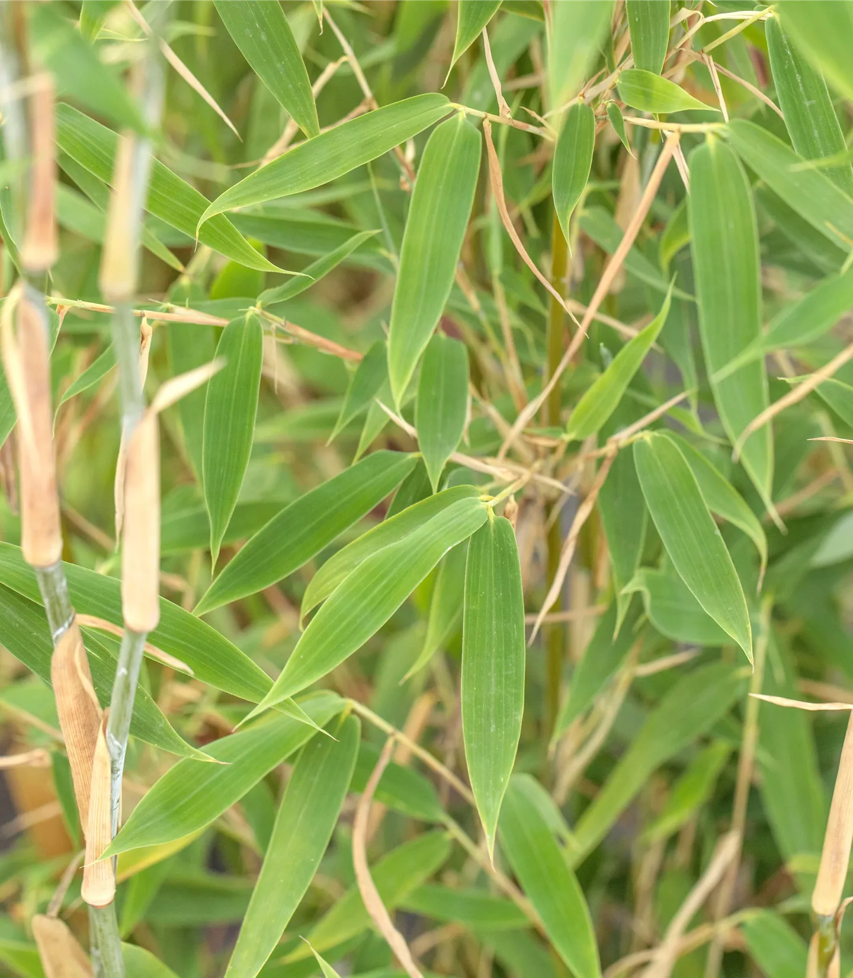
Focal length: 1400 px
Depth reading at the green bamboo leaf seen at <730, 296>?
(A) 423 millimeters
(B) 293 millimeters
A
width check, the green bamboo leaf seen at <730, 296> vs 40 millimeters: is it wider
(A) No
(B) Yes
A
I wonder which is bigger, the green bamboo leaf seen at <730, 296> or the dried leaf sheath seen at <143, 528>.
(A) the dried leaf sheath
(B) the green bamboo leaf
B
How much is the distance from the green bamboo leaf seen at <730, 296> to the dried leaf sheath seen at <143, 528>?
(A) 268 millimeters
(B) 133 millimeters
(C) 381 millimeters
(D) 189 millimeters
D
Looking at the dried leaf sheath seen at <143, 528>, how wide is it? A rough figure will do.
9 millimeters
